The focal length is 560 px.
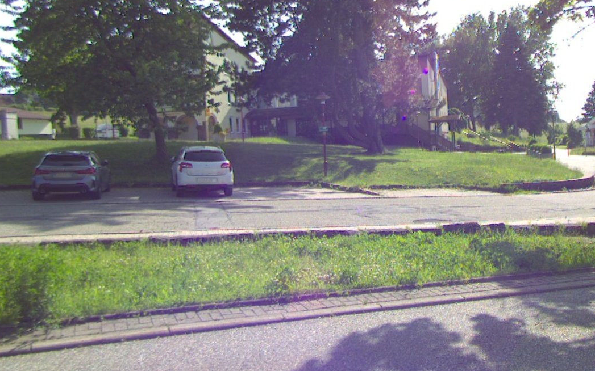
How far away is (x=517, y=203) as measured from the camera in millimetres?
15395

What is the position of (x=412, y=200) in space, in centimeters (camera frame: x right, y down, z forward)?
(343, 44, 1629)

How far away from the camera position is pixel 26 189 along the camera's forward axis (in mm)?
20123

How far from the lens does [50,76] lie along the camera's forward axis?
22.1m

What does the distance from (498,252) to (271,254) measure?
301cm

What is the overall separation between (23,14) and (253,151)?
407 inches

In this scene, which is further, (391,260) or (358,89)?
(358,89)

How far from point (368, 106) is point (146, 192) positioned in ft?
49.6

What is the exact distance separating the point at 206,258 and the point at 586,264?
4.97 meters

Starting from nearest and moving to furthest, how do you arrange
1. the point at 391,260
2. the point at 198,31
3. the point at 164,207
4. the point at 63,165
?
the point at 391,260, the point at 164,207, the point at 63,165, the point at 198,31

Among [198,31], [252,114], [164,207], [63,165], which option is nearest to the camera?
[164,207]

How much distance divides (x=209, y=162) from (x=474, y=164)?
11.3 m

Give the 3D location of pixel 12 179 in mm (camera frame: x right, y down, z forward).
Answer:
(-10205, -246, 22145)

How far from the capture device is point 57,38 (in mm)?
23899

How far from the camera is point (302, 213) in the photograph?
13.7m

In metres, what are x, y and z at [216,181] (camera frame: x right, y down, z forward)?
(-2.55, -0.15, 18.79)

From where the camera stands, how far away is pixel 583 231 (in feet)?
31.0

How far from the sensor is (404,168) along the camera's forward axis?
23838mm

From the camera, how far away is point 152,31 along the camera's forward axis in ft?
78.4

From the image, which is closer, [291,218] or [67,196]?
[291,218]

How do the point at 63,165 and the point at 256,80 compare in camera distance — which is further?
the point at 256,80

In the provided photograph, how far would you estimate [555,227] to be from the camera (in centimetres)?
942

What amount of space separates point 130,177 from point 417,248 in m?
17.5
